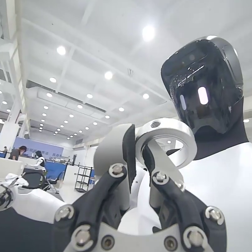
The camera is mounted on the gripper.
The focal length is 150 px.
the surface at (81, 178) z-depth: 21 feet.
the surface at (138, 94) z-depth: 20 feet.
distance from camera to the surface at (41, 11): 15 feet.
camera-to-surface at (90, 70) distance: 19 feet.
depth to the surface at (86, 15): 14 feet.
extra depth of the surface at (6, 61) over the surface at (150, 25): 4 feet.
